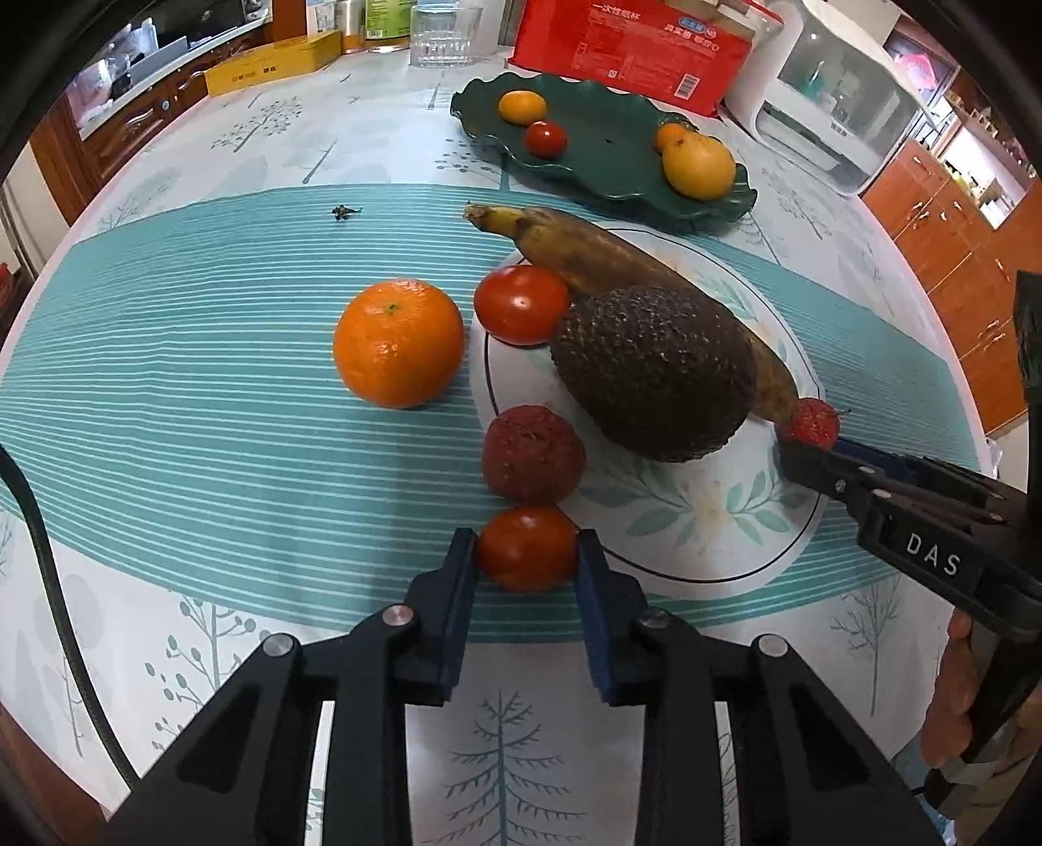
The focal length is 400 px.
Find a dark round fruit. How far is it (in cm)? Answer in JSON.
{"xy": [533, 456], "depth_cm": 11.8}
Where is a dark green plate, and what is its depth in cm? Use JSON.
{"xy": [609, 157], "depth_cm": 23.3}
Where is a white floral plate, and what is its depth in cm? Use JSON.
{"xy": [710, 527], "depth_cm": 14.6}
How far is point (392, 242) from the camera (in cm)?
17.4
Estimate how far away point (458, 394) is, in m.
0.15
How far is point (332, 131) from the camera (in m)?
0.22
